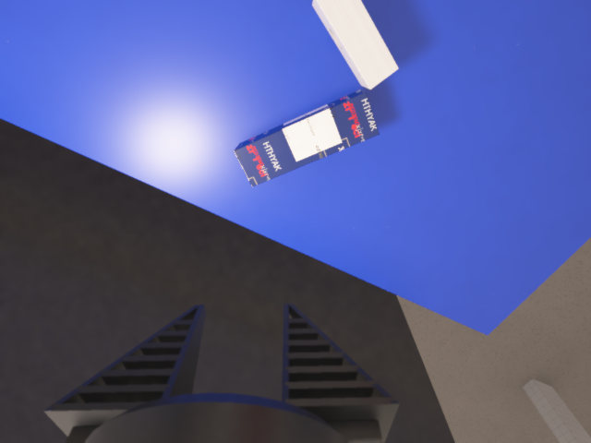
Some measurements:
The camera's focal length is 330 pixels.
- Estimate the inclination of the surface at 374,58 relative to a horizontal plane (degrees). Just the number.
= 0
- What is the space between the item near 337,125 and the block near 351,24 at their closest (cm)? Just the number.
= 0.5
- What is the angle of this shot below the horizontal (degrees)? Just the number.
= 64
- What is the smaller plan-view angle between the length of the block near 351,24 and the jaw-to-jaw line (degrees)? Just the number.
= 53
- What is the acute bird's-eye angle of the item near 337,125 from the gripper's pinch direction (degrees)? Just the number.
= 23
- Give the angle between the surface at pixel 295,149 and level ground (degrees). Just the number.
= 0
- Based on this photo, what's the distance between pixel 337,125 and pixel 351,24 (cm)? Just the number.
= 11.6
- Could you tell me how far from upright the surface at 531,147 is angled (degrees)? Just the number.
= 90
